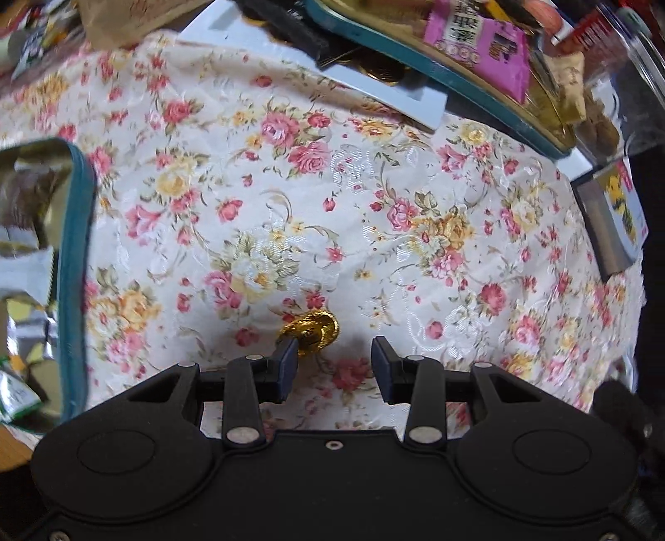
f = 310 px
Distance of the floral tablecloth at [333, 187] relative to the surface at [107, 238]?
6.4 in
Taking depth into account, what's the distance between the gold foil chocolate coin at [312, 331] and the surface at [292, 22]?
9.1 in
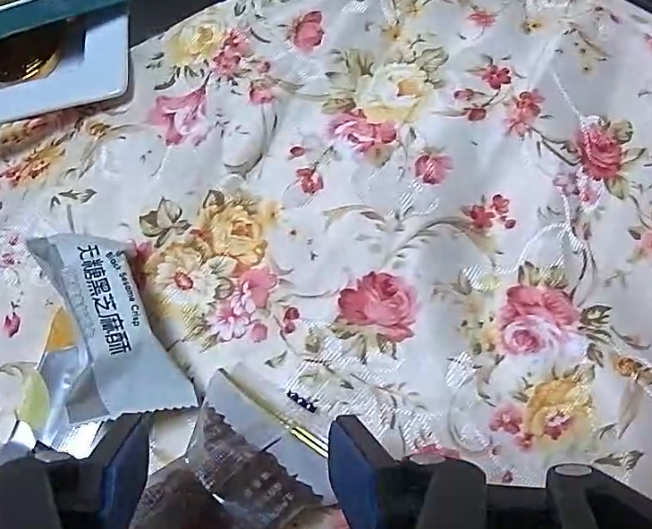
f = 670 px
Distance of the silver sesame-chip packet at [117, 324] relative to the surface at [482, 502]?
5.8 in
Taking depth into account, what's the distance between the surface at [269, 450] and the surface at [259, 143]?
4.5 in
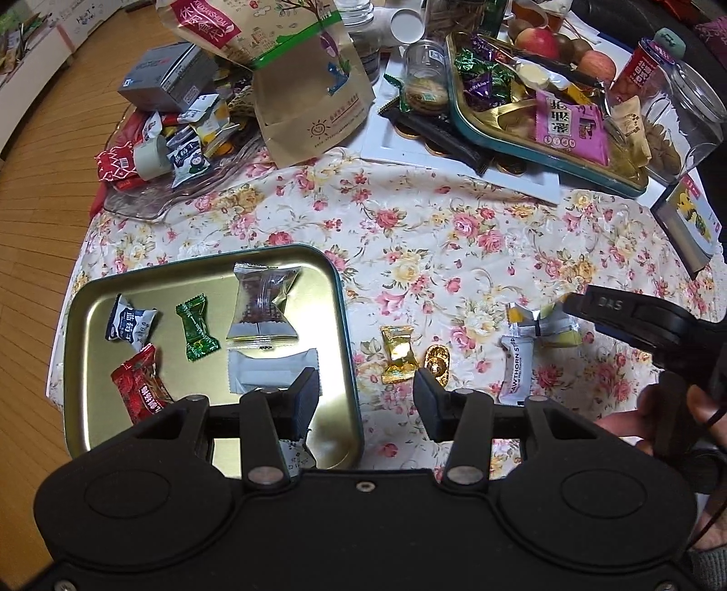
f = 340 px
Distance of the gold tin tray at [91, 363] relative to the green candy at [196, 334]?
6.0 in
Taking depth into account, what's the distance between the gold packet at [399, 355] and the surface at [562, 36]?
23.1 in
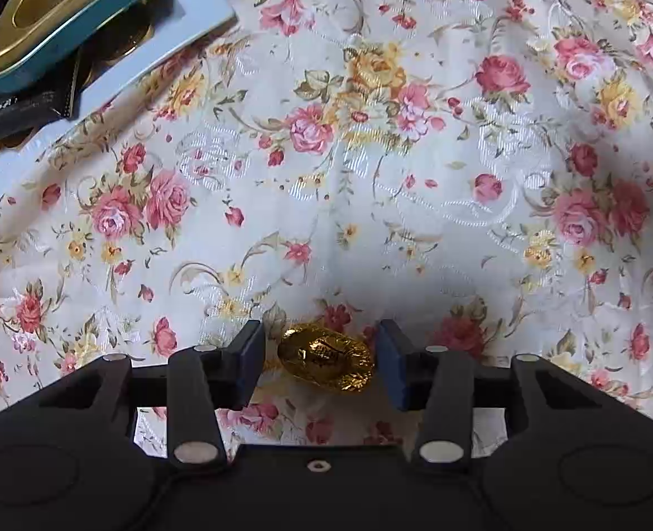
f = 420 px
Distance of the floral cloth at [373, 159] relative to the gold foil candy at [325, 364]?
3.6 in
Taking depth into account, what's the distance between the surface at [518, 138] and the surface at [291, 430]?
6.5 in
